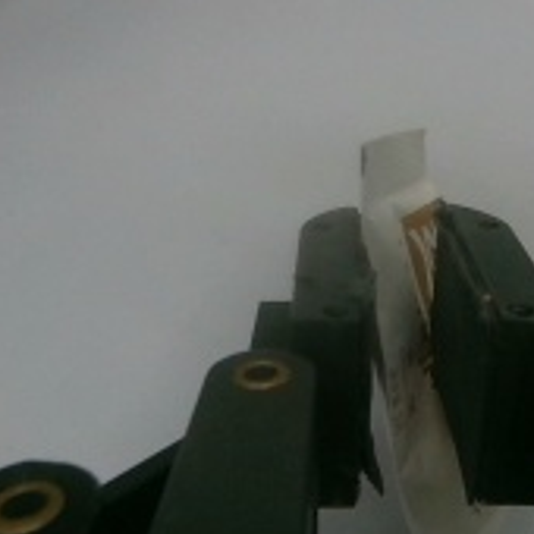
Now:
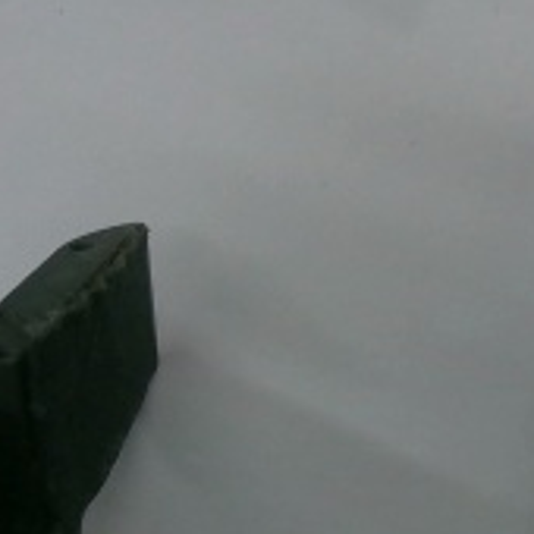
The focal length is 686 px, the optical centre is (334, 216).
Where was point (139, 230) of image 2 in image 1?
on the gripper
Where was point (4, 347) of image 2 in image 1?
on the gripper
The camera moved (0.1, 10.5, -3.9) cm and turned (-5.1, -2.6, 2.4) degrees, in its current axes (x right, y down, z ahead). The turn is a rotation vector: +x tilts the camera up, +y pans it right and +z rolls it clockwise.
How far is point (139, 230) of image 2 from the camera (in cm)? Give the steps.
Match in image 1: it moves with the camera, so can't triangulate
Estimated depth ≈ 8.8 cm
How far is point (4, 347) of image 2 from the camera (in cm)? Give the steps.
Match in image 1: it moves with the camera, so can't triangulate
Estimated depth ≈ 6.2 cm
